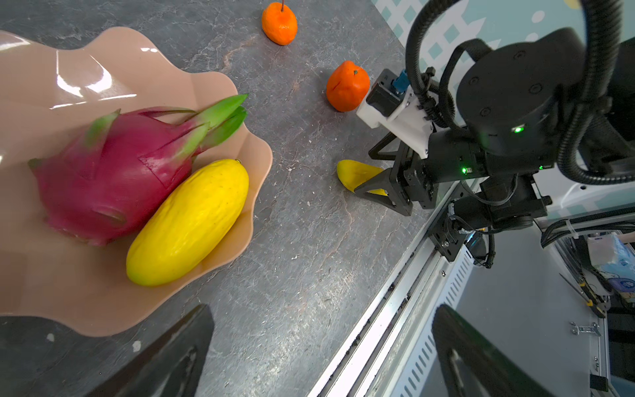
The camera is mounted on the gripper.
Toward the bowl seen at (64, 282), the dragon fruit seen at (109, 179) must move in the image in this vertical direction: down.
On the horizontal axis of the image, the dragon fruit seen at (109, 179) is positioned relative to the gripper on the left.
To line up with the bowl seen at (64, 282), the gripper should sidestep left.
